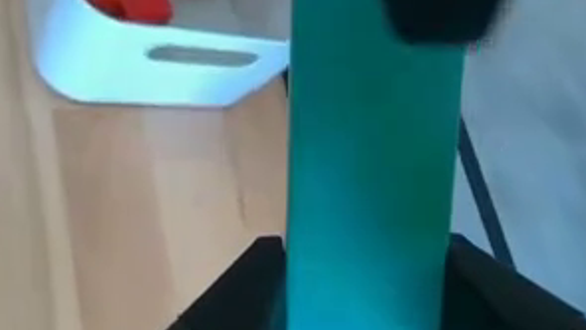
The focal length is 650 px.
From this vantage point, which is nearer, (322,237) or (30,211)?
(322,237)

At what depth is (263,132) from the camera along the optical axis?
0.39 metres

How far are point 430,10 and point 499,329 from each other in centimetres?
3.9

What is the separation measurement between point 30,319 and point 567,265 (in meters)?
1.80

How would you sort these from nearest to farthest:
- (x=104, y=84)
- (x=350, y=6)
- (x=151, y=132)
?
1. (x=350, y=6)
2. (x=104, y=84)
3. (x=151, y=132)

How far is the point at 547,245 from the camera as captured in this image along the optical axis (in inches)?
71.06

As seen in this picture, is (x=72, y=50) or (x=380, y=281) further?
(x=72, y=50)

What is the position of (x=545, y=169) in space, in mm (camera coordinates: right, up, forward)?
(754, -15, 1936)

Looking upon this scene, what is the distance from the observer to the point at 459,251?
9.5 cm

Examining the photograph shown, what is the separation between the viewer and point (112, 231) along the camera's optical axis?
1.019 feet

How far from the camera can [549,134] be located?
79.78 inches

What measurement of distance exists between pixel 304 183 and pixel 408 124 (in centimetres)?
1.8

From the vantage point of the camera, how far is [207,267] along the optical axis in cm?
33.1

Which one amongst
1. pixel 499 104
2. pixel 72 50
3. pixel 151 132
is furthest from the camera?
pixel 499 104

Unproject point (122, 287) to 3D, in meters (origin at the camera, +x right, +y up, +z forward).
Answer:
(-0.081, -0.058, 0.303)

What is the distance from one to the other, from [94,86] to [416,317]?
25.3 centimetres

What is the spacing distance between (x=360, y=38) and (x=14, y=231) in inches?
9.37

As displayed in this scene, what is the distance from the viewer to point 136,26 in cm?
26.9

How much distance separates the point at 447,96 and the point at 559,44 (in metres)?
2.41

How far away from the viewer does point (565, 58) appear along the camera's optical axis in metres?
2.27

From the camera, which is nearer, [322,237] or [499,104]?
[322,237]

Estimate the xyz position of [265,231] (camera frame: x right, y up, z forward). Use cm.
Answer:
(-1.5, -3.7, 35.9)

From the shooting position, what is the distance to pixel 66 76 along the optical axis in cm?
30.8
